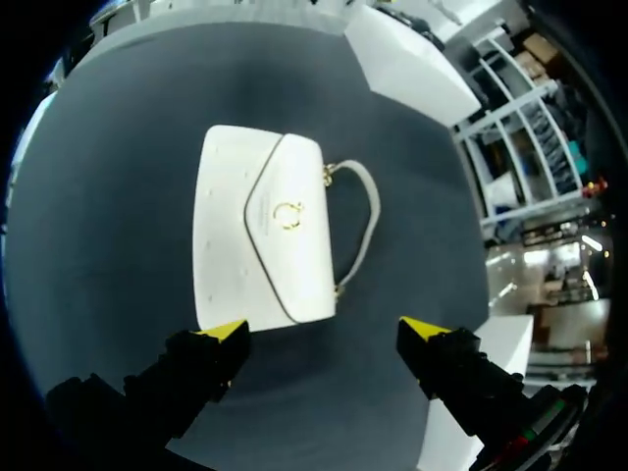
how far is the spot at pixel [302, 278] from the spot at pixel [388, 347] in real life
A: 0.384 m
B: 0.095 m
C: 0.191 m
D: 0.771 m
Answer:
C
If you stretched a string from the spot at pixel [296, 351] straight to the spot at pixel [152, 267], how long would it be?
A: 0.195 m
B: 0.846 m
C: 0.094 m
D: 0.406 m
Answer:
A
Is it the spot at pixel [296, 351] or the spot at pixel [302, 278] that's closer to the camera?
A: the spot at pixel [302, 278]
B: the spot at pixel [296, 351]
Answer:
A
